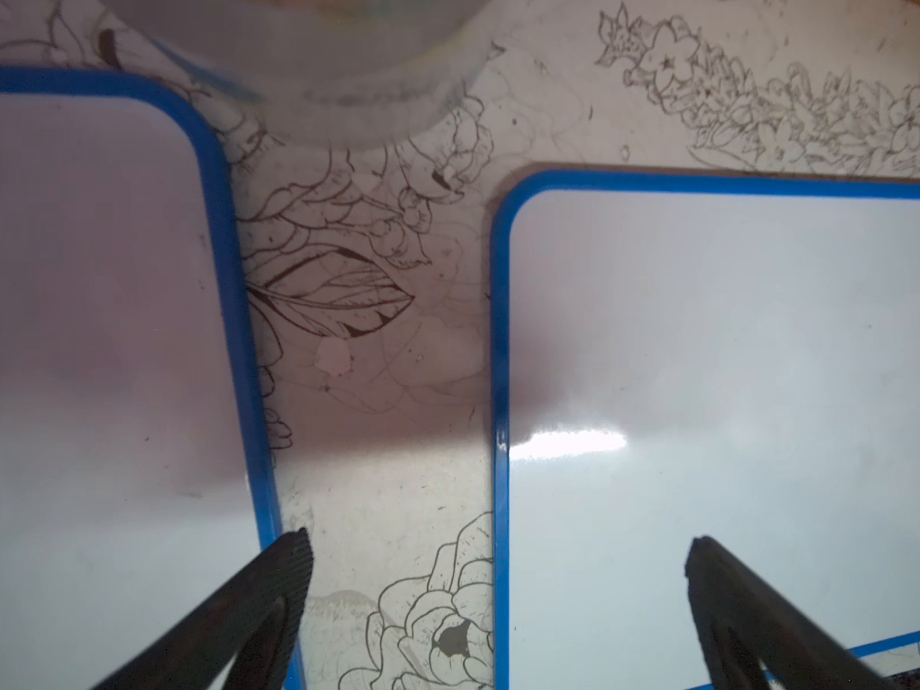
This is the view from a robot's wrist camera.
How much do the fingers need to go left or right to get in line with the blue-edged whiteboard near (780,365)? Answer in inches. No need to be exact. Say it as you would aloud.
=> right: five inches
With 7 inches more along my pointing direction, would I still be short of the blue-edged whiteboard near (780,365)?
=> no
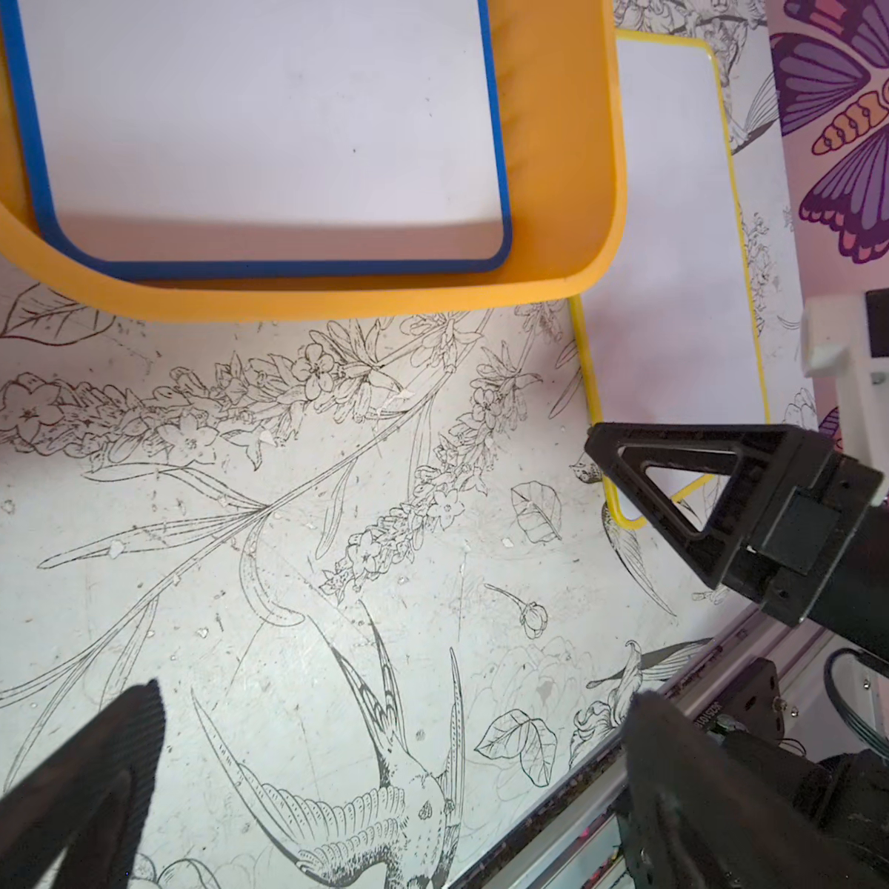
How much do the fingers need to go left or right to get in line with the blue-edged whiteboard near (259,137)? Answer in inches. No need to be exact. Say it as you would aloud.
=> left: two inches
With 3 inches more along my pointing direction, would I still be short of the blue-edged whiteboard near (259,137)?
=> yes
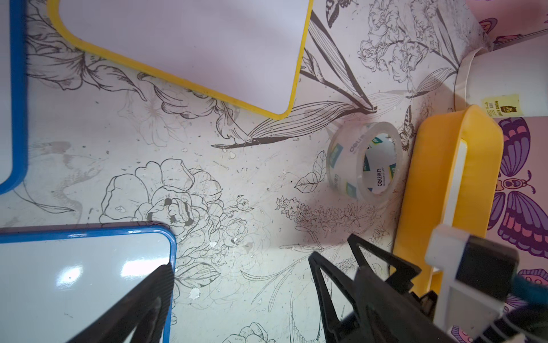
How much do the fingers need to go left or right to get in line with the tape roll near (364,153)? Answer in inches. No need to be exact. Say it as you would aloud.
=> right: five inches
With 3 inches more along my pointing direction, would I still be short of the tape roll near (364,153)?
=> yes
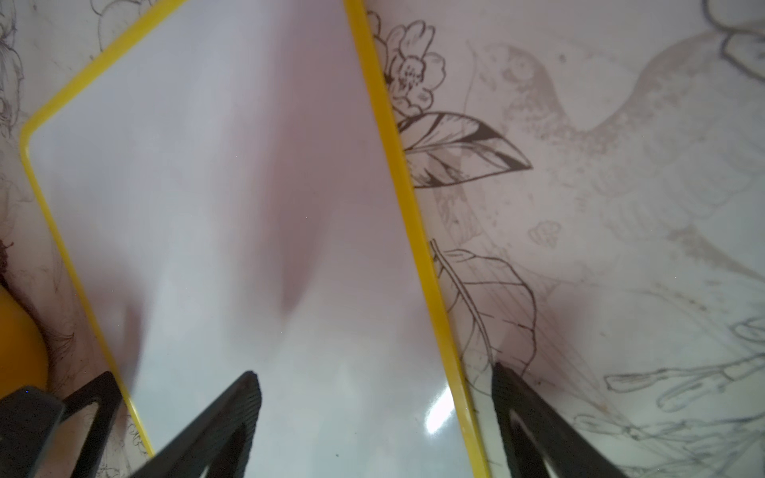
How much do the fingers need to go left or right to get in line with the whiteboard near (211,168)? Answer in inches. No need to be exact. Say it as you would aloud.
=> left: three inches
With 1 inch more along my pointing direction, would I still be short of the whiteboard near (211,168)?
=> yes
